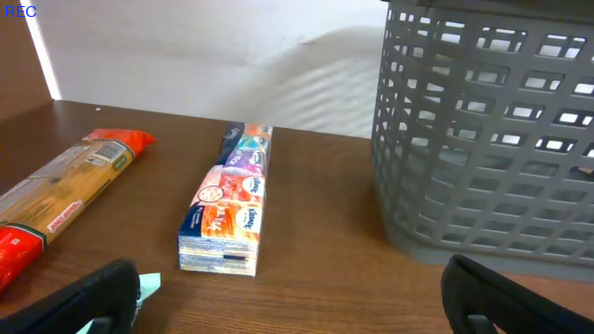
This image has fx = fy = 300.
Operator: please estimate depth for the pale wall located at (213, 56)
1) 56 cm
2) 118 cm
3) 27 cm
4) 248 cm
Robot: 1) 56 cm
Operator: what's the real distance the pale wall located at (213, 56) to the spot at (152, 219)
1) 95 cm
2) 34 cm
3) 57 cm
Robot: 2) 34 cm
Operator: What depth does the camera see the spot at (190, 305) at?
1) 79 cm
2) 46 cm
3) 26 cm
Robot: 3) 26 cm
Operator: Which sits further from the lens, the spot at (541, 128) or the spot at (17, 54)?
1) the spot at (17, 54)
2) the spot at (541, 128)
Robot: 1) the spot at (17, 54)
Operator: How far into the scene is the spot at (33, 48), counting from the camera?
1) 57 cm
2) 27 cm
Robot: 1) 57 cm
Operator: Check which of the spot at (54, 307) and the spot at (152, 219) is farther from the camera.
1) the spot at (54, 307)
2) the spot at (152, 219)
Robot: 2) the spot at (152, 219)
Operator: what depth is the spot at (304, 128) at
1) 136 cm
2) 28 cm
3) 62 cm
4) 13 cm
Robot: 3) 62 cm
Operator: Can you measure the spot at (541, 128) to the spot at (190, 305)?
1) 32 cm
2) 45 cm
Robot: 1) 32 cm
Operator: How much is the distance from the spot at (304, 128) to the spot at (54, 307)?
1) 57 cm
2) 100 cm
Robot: 1) 57 cm
